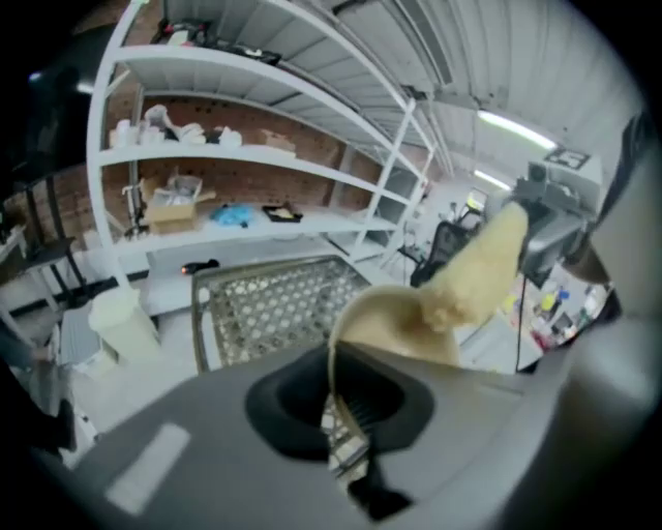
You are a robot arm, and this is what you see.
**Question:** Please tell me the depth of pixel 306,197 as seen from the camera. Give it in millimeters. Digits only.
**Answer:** 1603

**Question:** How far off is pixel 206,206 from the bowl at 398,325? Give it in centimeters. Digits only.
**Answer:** 128.4

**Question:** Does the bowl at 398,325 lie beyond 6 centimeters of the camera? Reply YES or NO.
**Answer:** YES.

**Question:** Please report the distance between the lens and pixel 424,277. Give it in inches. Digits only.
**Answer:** 43.2

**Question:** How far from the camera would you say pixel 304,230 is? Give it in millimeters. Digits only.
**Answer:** 1054

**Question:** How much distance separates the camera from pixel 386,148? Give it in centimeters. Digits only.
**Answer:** 111.4

